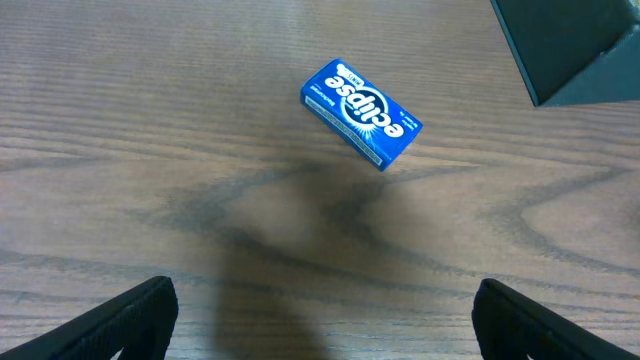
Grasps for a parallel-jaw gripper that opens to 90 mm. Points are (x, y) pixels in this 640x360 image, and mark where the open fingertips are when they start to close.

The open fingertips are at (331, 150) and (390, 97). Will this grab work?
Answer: Yes

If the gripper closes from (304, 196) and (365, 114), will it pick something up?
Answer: No

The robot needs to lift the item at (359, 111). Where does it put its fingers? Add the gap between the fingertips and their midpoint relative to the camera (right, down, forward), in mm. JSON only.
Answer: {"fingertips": [[360, 184], [406, 101]], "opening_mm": 74, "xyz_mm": [42, -27, 222]}

